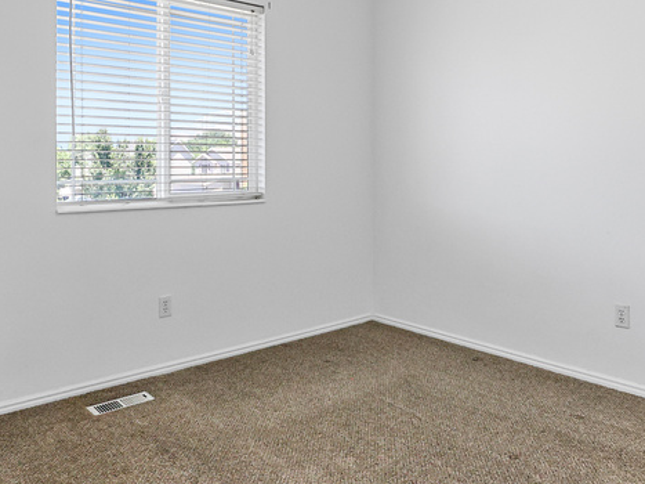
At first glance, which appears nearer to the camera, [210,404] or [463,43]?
[210,404]

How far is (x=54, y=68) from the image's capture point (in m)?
3.02

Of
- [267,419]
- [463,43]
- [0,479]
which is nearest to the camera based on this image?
[0,479]

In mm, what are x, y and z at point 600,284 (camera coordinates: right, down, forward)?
(1470, 209, 3257)

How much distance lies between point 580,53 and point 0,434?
10.9ft

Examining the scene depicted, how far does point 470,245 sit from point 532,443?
1.50m

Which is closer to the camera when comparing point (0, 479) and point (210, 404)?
point (0, 479)

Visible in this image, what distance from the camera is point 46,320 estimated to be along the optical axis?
3.13 meters

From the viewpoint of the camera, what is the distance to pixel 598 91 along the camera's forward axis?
10.3ft

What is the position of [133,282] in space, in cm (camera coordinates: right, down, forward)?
(-100, 20, 341)

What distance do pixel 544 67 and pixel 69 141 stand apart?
102 inches

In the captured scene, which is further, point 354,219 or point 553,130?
point 354,219

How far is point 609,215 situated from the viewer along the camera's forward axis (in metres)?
3.18

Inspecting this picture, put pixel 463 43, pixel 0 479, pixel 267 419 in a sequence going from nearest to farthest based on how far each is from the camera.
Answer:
pixel 0 479, pixel 267 419, pixel 463 43

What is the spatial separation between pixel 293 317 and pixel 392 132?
4.74 ft

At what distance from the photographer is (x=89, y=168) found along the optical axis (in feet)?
10.6

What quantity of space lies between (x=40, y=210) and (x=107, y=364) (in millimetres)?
870

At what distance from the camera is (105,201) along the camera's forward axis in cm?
332

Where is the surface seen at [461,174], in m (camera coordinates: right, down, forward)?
(0.90, -0.44, 3.90)

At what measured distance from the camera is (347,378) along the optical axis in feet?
11.3

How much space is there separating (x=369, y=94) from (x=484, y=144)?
104 cm

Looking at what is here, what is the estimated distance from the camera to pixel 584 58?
318cm

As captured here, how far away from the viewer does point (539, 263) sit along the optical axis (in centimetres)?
354
